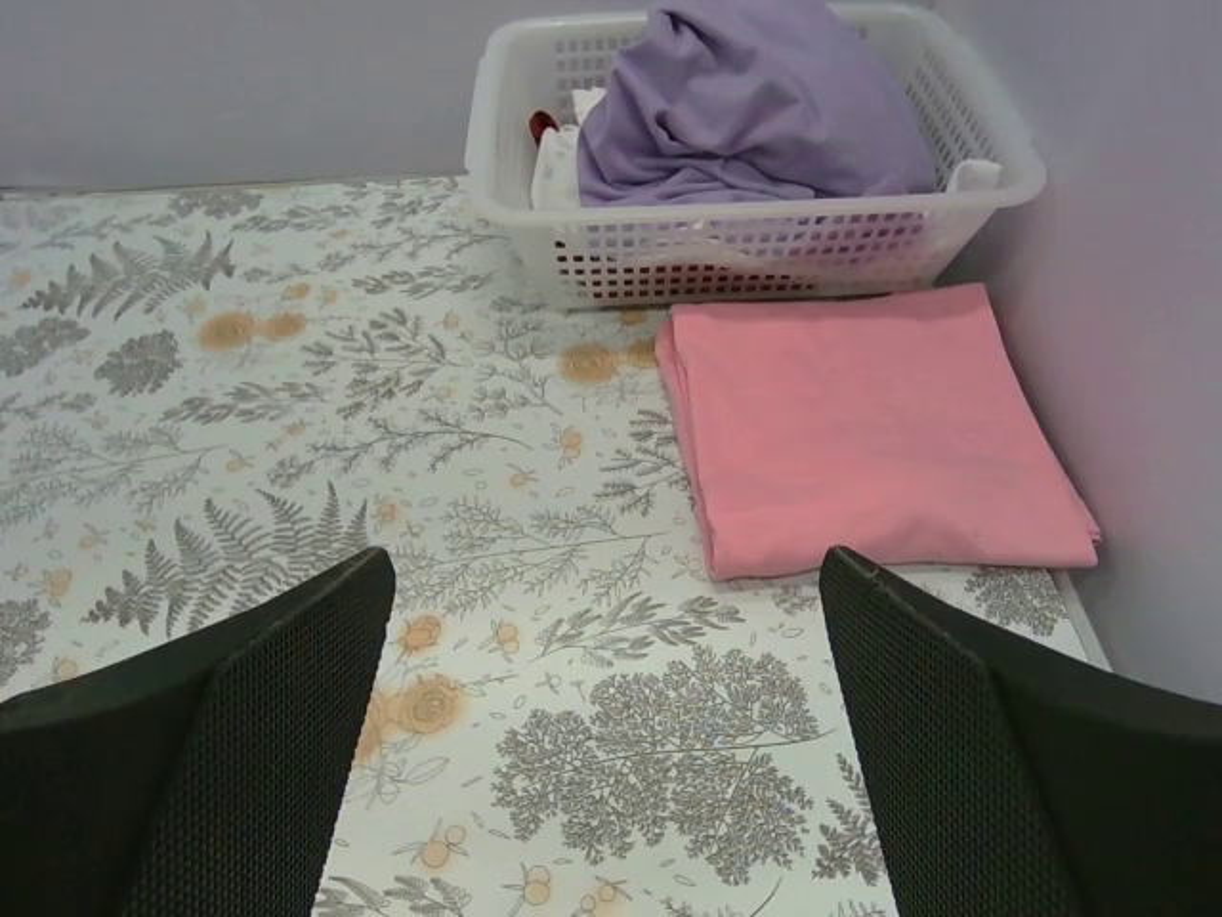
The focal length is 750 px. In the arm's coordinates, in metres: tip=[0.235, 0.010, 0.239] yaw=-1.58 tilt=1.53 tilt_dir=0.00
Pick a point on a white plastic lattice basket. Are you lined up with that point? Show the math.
White plastic lattice basket: pixel (596, 256)
Going straight down, the gripper lands at: (626, 828)
Offset right in the picture ≈ -0.016 m
Offset up in the picture ≈ 0.319 m
Picture right, in the arm's axes = (cos(yaw), sin(yaw)) = (cos(-1.58), sin(-1.58)) = (-0.009, -1.000)
Picture up, in the arm's axes = (-sin(yaw), cos(yaw)) = (1.000, -0.009)
Move = offset right * picture right + offset up * picture up = -0.016 * (-0.009, -1.000) + 0.319 * (1.000, -0.009) = (0.319, 0.013) m
Target = tip + move = (0.235, 0.010) + (0.319, 0.013) = (0.554, 0.023) m
Length of the move = sqrt(0.319^2 + 0.013^2) = 0.319 m
Lined up (within 0.02 m)? 0.319 >= 0.02, so no
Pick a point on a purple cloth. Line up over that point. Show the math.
Purple cloth: pixel (739, 100)
Going straight down, the gripper lands at: (626, 828)
Offset right in the picture ≈ 0.073 m
Offset up in the picture ≈ 0.375 m
Picture right, in the arm's axes = (cos(yaw), sin(yaw)) = (cos(-1.58), sin(-1.58)) = (-0.009, -1.000)
Picture up, in the arm's axes = (-sin(yaw), cos(yaw)) = (1.000, -0.009)
Move = offset right * picture right + offset up * picture up = 0.073 * (-0.009, -1.000) + 0.375 * (1.000, -0.009) = (0.374, -0.076) m
Target = tip + move = (0.235, 0.010) + (0.374, -0.076) = (0.609, -0.066) m
Length of the move = sqrt(0.374^2 + (-0.076)^2) = 0.382 m
Lined up before the move (within 0.02 m)? 0.382 >= 0.02, so no
